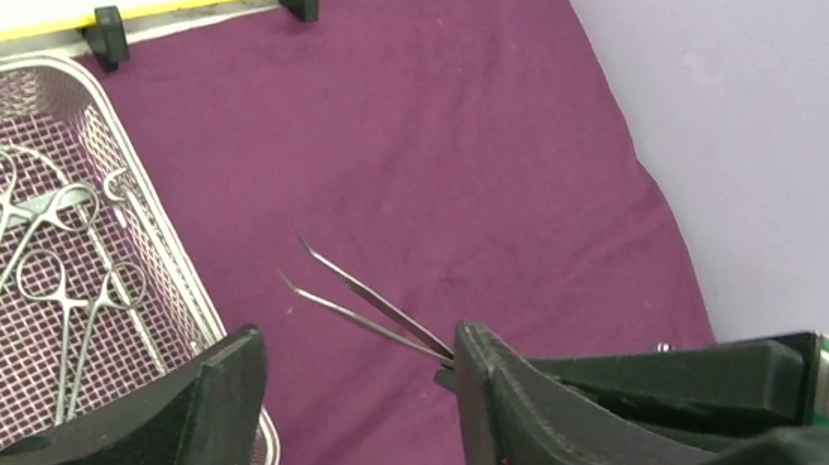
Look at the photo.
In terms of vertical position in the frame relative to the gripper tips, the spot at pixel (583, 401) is further down.
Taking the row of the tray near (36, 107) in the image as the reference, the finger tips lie below it.
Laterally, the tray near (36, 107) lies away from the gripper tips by 0.186 m left.
